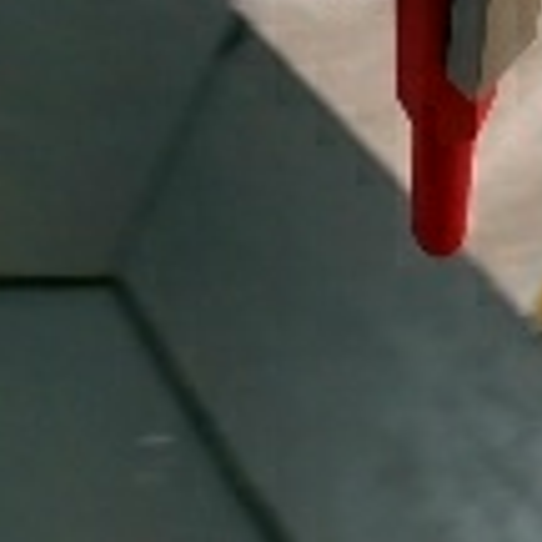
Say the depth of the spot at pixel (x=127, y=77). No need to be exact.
Roughly 24in from the viewpoint.
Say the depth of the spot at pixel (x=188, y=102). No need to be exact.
Roughly 26in from the viewpoint.
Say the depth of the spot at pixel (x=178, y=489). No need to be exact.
Roughly 20in from the viewpoint.
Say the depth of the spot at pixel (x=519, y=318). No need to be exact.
Roughly 21in from the viewpoint.
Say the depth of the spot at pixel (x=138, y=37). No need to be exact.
Roughly 25in from the viewpoint.
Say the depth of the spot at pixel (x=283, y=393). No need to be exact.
Roughly 21in from the viewpoint.
